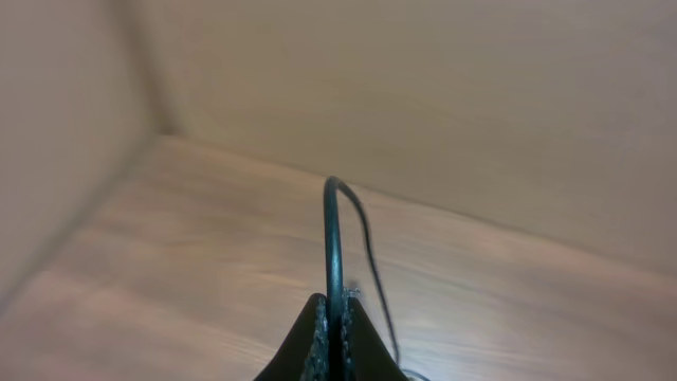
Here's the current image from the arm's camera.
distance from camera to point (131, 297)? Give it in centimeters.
59 centimeters
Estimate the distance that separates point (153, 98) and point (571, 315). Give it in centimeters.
97 centimeters
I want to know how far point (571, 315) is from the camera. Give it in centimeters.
64 centimeters
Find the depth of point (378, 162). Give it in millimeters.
721 millimeters
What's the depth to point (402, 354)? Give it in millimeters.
574 millimeters
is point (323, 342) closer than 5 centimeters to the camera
No
